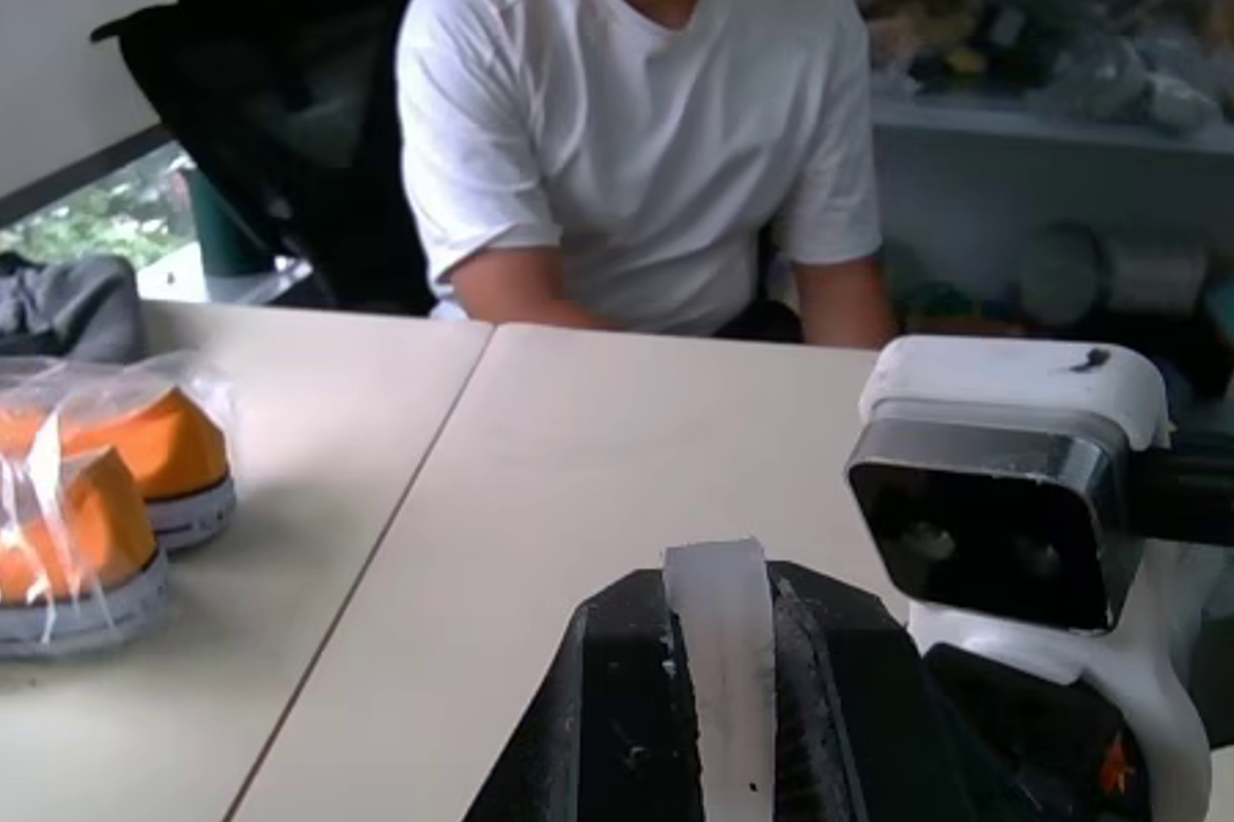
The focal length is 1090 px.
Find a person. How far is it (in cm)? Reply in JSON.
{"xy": [636, 108], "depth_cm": 95.4}
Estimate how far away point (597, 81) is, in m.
0.939
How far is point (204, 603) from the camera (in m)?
0.487
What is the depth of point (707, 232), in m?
1.039
